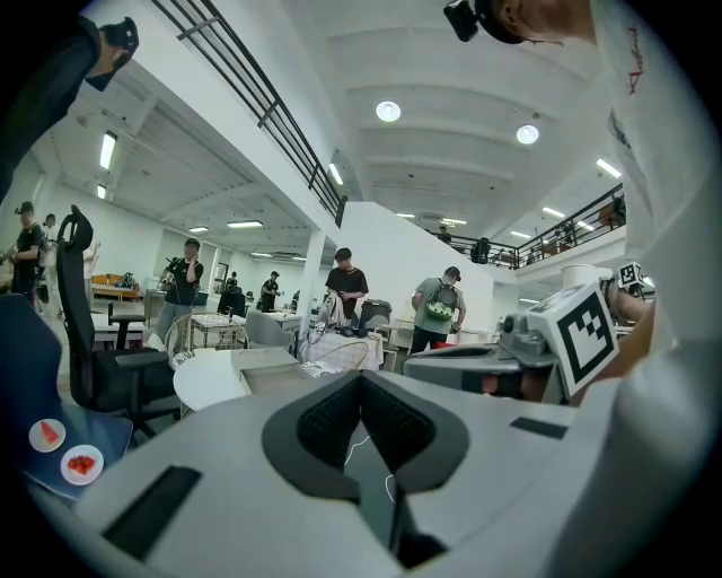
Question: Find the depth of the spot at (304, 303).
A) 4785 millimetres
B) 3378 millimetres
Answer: B

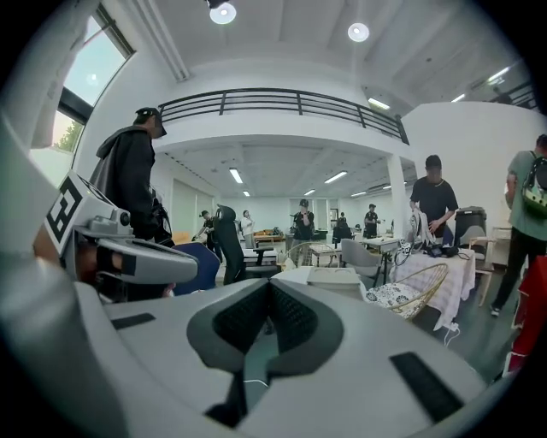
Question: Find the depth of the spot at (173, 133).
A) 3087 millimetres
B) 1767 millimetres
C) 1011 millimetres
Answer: B

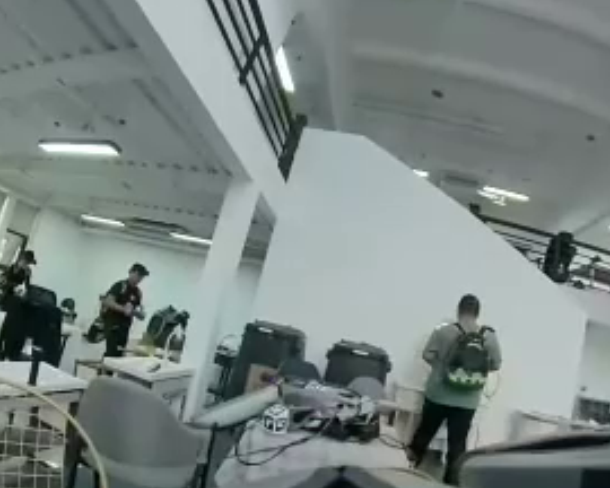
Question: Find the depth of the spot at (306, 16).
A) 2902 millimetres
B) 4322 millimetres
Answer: B

